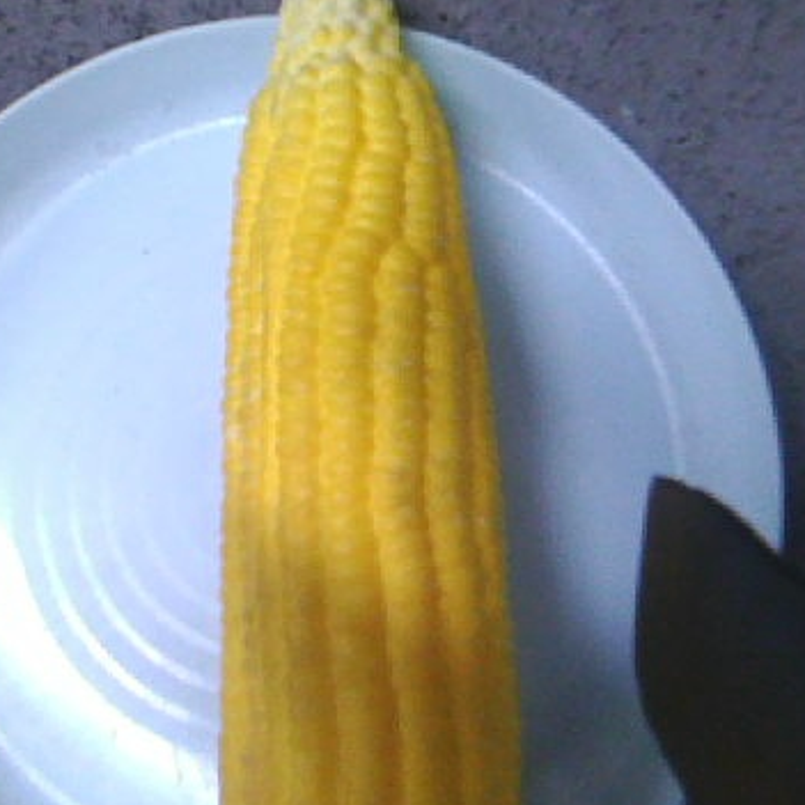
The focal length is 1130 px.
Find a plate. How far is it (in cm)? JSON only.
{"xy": [21, 368], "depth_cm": 24.1}
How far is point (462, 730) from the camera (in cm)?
17.8
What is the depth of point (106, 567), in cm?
23.0
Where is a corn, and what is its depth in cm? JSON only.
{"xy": [370, 762], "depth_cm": 17.5}
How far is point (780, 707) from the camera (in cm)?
8.7
